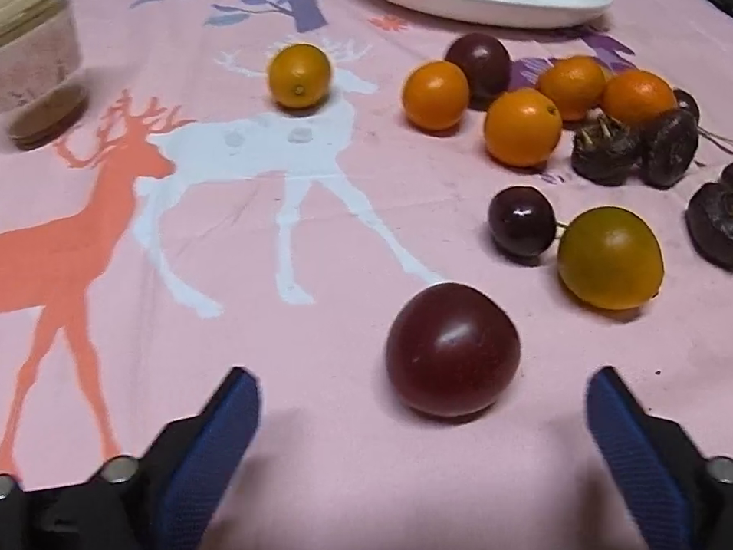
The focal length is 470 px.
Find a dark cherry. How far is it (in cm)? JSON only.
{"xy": [451, 346], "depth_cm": 12.4}
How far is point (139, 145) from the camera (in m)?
0.218
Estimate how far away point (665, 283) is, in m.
0.181
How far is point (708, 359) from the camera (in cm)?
15.3
